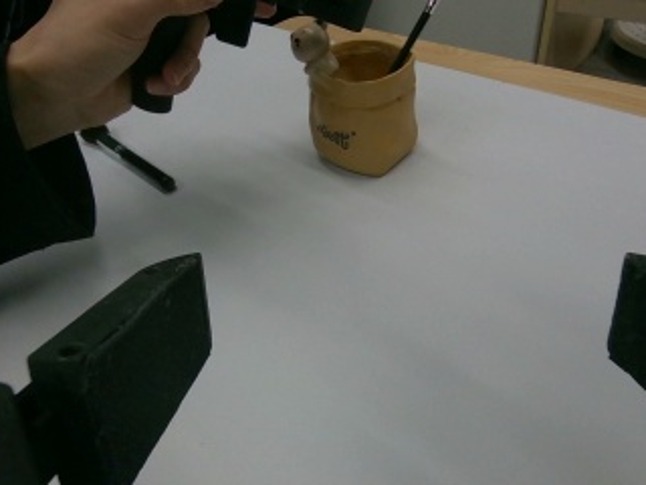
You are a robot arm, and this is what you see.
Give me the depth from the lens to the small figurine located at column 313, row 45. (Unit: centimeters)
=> 29.2 cm
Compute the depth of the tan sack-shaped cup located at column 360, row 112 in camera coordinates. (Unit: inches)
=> 11.8 in
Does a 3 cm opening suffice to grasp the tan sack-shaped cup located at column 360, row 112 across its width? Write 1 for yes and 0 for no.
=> 0
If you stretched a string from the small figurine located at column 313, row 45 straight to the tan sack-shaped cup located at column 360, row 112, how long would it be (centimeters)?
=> 5.3 cm
